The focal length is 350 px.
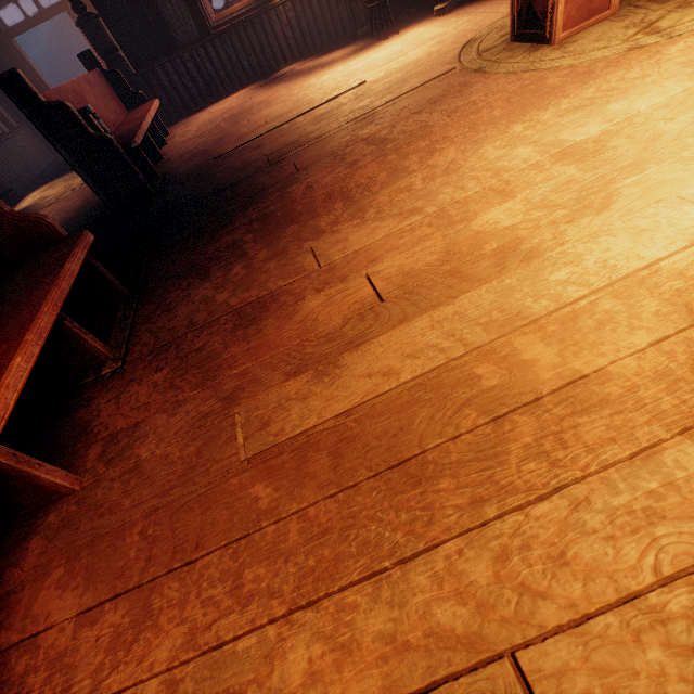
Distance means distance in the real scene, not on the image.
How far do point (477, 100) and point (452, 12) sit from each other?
11.8 ft

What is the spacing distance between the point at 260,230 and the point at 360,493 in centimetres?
202

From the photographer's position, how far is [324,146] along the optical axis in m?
3.13

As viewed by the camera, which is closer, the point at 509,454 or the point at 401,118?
the point at 509,454

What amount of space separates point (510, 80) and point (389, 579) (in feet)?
11.3

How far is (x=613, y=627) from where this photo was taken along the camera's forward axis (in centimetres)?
73

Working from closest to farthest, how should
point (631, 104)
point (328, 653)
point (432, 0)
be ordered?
point (328, 653), point (631, 104), point (432, 0)

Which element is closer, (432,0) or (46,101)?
(46,101)

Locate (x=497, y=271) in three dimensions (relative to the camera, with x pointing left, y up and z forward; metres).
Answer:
(-0.64, 0.32, 1.48)

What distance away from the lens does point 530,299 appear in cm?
130

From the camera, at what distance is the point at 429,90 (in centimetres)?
317

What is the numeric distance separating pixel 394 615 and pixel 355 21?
314 inches

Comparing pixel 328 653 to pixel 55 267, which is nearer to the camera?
pixel 328 653

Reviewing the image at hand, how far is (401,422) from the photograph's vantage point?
1.18 metres

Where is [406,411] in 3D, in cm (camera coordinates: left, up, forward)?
(-20, -22, 120)

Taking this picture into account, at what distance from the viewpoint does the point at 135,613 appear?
1.07 m

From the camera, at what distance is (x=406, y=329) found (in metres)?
1.42

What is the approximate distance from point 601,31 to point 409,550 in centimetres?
392

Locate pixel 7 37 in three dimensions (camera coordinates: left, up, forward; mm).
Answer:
(7692, 7005, 7852)

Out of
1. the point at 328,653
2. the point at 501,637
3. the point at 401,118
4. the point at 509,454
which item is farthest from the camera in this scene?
the point at 401,118

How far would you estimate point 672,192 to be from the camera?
1438 millimetres

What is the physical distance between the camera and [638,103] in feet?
6.35

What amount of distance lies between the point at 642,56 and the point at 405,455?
3059 mm
